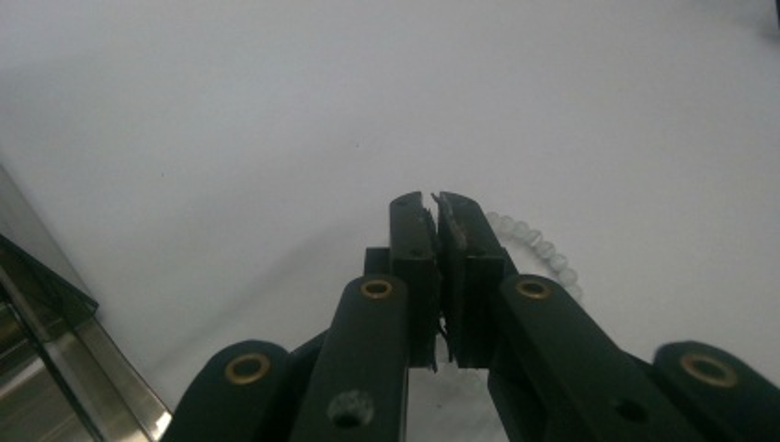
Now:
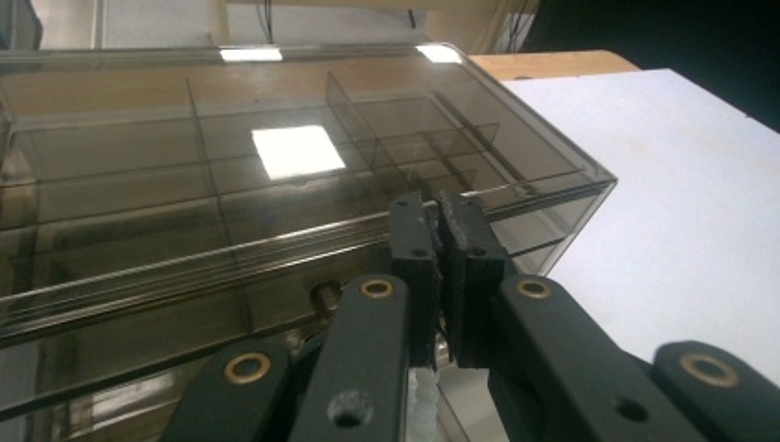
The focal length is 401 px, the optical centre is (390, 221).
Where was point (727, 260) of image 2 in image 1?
[538, 79]
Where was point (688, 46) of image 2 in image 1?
out of view
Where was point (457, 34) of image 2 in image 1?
out of view
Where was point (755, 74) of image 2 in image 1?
out of view
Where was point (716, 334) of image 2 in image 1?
[509, 210]
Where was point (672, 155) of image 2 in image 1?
out of view
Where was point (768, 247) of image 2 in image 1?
[597, 44]
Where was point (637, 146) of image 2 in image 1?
out of view
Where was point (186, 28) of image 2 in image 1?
out of view
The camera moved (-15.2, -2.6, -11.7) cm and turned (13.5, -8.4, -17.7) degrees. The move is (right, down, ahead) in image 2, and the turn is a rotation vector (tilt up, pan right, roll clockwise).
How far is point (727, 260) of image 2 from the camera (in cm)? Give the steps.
Same point in image 1: (538, 79)
Lens distortion: small
With the camera's turn undone = (538, 79) rotated by (-13.5, 8.4, 17.7) degrees = (624, 233)
Shift in x = 624 − 727 = -103 px
Pixels from centre = 624 − 390 = 234 px
Depth = (focal length × move right − pixels from centre × move ahead) / shift = (401 × (-15.2) − 234 × (-11.7)) / (-103) = (-6095.2 − (-2737.8)) / (-103) = -3357.4 / (-103) = 32.6 cm
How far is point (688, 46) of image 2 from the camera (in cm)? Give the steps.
Same point in image 1: out of view, so can't triangulate
Depth by eye ≈ 96.3 cm
